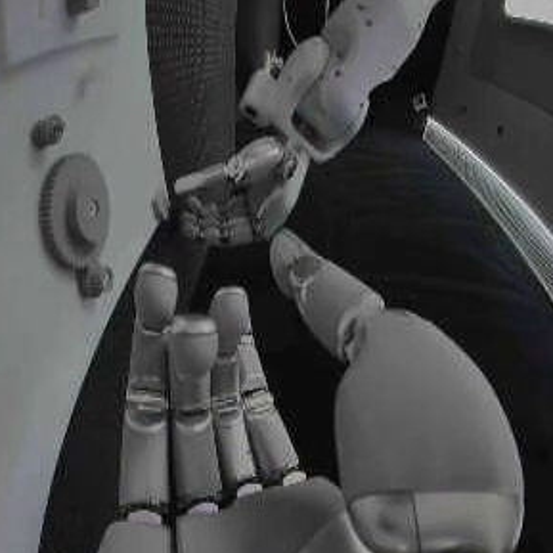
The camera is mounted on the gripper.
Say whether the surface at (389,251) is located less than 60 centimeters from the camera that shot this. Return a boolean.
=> False
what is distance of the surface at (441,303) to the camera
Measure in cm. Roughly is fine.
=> Around 88 centimeters.
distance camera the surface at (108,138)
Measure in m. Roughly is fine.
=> Around 0.18 meters.
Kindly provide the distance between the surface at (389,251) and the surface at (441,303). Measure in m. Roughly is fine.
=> Best guess: 0.29 meters.
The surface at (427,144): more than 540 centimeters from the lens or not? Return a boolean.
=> False
